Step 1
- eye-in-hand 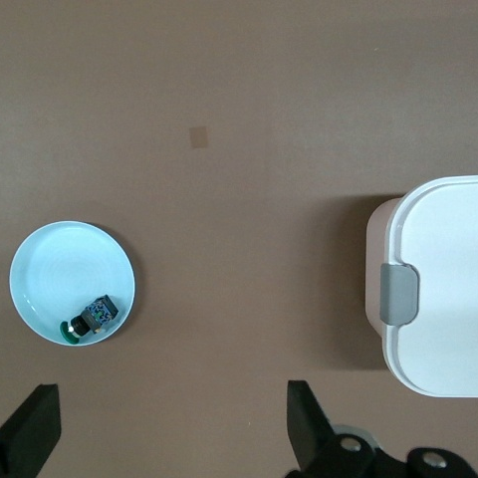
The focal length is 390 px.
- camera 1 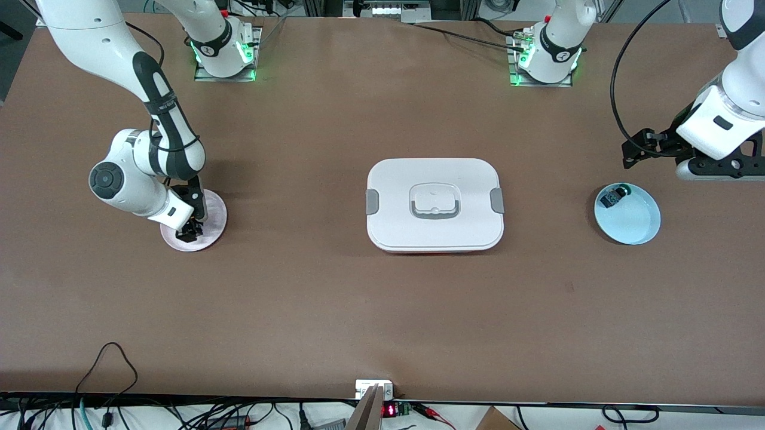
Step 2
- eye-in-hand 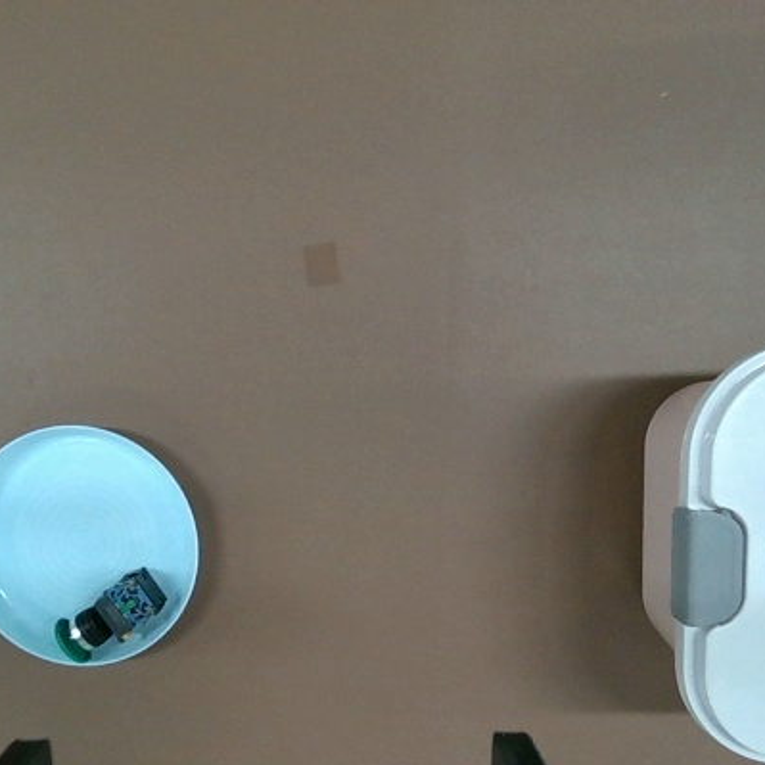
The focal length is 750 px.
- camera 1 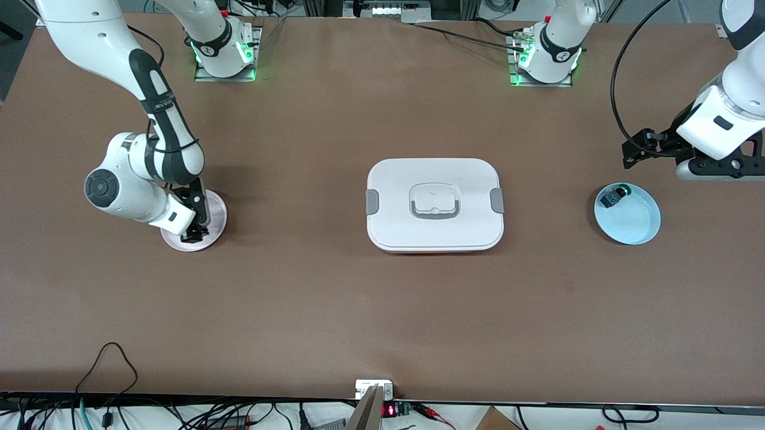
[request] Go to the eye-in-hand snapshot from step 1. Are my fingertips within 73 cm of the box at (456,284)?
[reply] Yes.
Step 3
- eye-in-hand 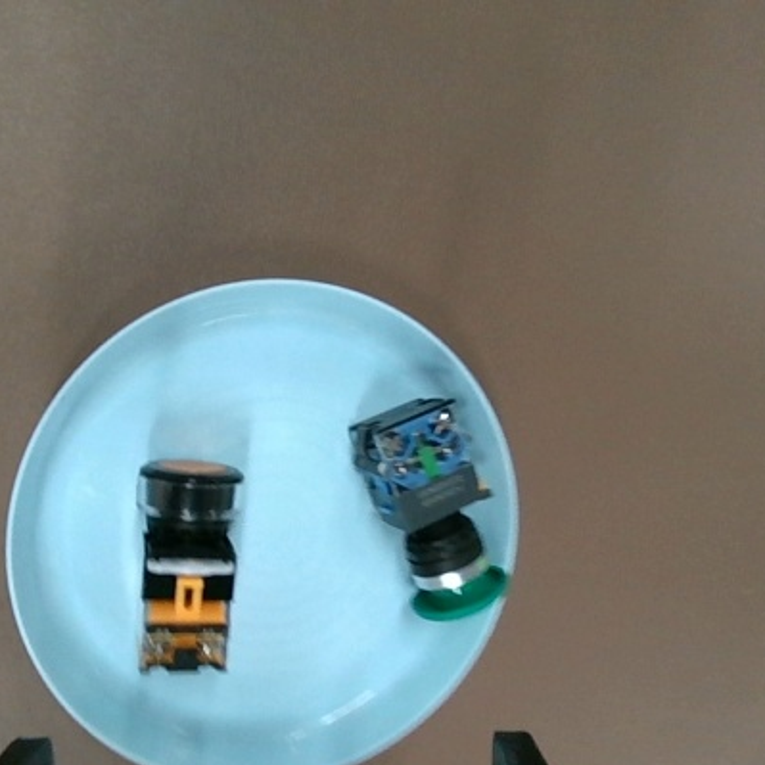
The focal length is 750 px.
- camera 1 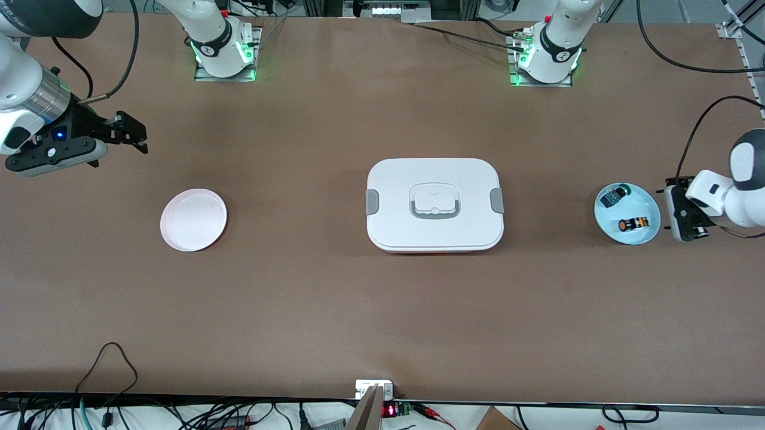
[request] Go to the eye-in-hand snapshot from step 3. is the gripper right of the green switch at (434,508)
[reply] No.
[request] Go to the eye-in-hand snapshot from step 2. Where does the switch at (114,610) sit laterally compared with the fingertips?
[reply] Left: 14.5 cm.
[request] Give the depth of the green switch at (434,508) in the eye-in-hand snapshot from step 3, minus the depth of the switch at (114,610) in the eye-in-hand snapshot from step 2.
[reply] -28.3 cm.
